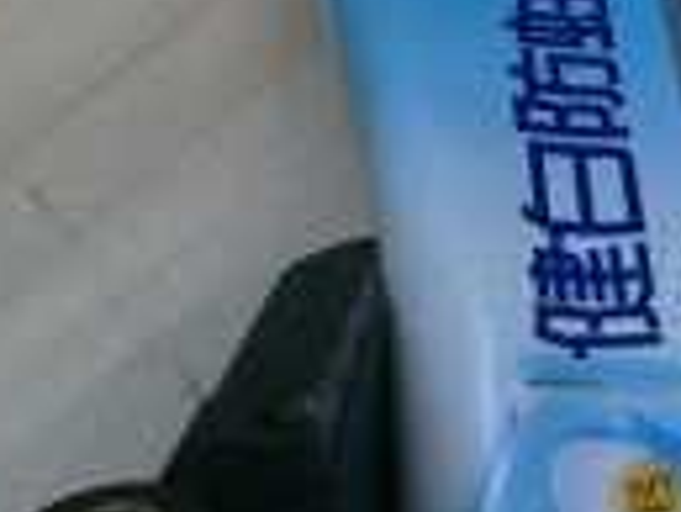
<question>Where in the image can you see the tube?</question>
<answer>[620, 229]</answer>
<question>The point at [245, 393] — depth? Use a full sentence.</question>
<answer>Measured from the camera, the point at [245, 393] is 7.7cm away.</answer>
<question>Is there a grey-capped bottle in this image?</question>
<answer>no</answer>
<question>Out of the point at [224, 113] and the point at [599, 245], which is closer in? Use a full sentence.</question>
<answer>Between the point at [224, 113] and the point at [599, 245], the one closer to the camera is the point at [599, 245].</answer>
